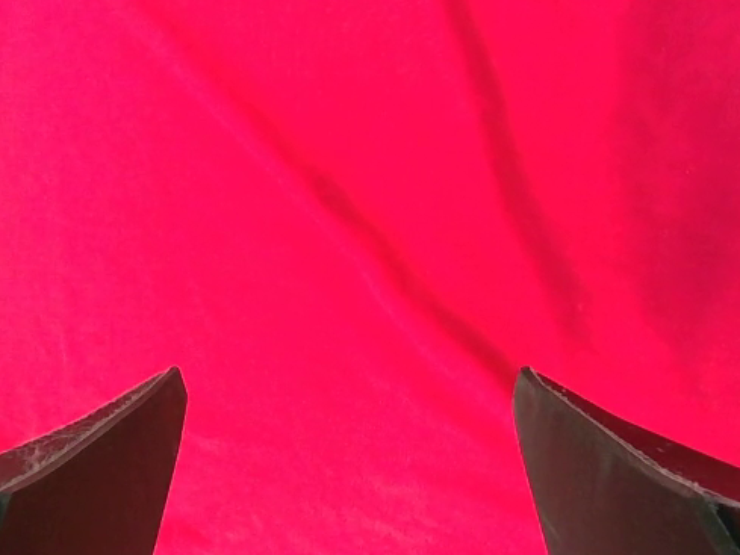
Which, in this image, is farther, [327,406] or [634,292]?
[327,406]

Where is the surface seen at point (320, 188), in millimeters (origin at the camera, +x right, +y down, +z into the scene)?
(-20, -36, 242)

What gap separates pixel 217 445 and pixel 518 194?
0.18 m

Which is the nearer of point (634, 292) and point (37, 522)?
point (37, 522)

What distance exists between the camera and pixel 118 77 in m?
0.28

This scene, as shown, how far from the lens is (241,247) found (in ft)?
0.86

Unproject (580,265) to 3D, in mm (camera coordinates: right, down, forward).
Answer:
(72, -4, 205)

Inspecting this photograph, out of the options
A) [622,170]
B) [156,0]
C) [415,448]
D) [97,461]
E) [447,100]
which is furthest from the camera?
[156,0]

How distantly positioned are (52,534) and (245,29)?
0.22 metres

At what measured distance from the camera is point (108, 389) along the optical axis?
312 mm

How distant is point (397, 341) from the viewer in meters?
0.24

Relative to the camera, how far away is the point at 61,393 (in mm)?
329

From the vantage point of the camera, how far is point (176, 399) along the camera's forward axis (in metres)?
0.14

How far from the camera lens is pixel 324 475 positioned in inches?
10.27

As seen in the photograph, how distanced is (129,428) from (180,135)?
18.7 cm

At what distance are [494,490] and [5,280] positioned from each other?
29.3 centimetres

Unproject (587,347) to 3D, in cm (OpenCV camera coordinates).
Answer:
(7.6, 2.4, 20.7)

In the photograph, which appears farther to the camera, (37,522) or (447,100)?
(447,100)

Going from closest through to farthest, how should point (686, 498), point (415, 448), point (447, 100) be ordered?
point (686, 498) < point (447, 100) < point (415, 448)

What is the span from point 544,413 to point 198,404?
7.98 inches

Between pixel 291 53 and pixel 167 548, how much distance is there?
261 mm

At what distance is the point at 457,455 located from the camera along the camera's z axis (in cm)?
23.3

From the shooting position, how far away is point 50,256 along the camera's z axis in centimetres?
31.5
